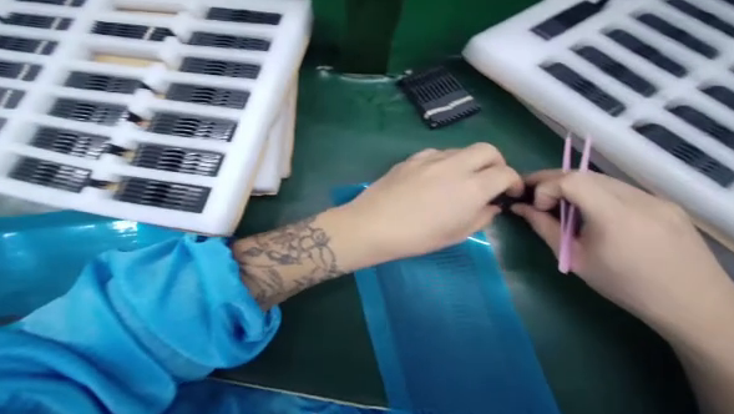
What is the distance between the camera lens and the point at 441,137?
0.361 m

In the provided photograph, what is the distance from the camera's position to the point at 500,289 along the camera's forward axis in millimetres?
341

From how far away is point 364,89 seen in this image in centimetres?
36.3

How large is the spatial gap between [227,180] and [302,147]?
4.48 inches

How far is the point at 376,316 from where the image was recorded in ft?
1.100

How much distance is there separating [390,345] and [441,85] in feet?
0.916

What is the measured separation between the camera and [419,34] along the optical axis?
1.262 feet

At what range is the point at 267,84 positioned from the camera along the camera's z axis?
26.8 cm

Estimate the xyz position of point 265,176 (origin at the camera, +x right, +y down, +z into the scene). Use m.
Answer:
(-0.078, -0.030, 0.294)

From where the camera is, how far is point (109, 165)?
254 mm

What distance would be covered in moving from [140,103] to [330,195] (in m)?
0.184

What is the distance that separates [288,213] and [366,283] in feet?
0.311

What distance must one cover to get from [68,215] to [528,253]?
40.5 centimetres

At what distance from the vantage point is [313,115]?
35.6 centimetres

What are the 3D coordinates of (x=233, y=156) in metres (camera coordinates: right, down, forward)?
(-0.091, -0.044, 0.257)

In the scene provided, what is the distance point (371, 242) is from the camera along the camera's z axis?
27.0cm

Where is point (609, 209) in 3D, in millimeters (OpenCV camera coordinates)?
(142, -2, 267)

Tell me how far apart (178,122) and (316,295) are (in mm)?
214
